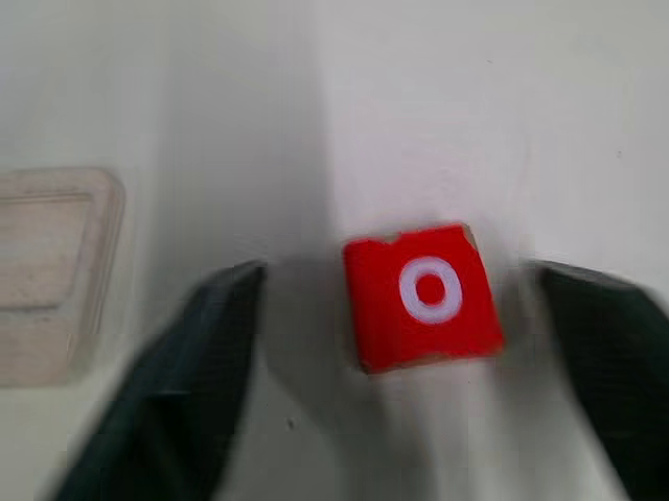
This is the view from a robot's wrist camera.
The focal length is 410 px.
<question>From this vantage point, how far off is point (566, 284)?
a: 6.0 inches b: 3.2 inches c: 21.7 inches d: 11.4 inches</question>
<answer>b: 3.2 inches</answer>
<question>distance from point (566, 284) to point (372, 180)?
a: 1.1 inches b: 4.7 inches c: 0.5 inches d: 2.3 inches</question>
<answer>d: 2.3 inches</answer>
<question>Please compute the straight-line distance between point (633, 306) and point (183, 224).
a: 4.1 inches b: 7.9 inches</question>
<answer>a: 4.1 inches</answer>
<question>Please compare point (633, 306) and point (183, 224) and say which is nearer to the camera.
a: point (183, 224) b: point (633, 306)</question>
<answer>b: point (633, 306)</answer>
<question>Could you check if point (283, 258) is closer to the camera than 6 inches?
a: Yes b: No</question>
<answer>a: Yes</answer>
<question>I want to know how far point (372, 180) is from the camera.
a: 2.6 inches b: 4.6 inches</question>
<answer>b: 4.6 inches</answer>
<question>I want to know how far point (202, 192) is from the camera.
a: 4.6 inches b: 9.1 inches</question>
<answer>a: 4.6 inches</answer>
